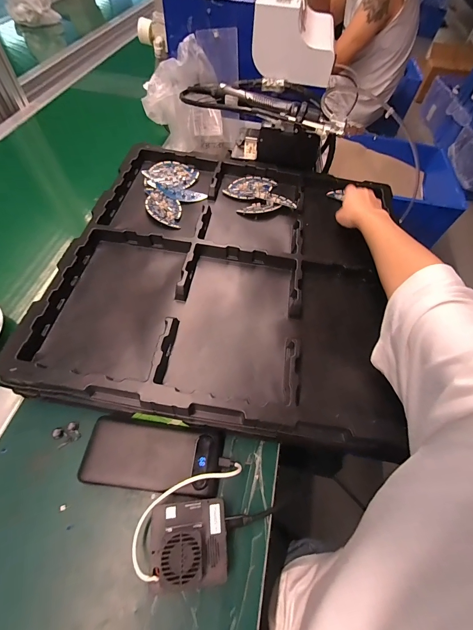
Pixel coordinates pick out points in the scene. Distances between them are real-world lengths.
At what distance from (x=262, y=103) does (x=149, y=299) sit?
1.426 ft

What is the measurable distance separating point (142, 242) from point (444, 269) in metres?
0.415

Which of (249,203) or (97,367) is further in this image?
(249,203)

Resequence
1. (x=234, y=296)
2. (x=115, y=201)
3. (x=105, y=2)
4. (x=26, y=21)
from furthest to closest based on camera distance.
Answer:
(x=105, y=2), (x=26, y=21), (x=115, y=201), (x=234, y=296)

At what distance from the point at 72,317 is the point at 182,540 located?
11.72 inches

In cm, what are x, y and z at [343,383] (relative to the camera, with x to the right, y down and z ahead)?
(13.0, 8.3, 35.8)

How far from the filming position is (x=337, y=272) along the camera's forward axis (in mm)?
447

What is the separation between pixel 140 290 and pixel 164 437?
20.6cm

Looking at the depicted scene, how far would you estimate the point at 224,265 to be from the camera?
1.533ft

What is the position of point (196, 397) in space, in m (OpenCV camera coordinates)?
(-0.045, 0.094, 0.336)

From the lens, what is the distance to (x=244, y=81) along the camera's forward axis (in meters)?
0.577

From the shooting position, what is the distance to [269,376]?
37.7 cm

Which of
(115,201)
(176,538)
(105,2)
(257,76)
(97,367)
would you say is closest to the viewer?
(176,538)

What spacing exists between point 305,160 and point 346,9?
120.6cm

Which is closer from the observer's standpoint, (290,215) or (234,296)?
(234,296)

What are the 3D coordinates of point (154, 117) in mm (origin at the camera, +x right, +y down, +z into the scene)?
(-179, -433, 631)

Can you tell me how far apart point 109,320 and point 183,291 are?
0.351 ft

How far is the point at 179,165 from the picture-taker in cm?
57.9

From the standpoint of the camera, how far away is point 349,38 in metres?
1.056

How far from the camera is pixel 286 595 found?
400 mm

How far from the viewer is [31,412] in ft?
1.266

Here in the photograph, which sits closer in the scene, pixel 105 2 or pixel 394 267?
pixel 394 267

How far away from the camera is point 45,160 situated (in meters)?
0.962
